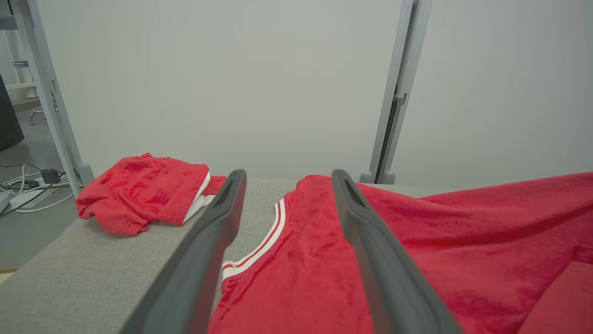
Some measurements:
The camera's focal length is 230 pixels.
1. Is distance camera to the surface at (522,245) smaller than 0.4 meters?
yes
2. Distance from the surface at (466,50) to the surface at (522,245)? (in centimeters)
The distance is about 62.1 centimeters.
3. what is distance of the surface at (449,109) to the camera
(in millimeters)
It's 689 millimeters away.
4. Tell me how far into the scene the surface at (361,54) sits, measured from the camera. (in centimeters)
Around 61.9 centimeters.
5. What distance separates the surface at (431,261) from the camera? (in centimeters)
About 24.0 centimeters.
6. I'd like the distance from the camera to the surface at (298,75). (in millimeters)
Its depth is about 641 millimeters.
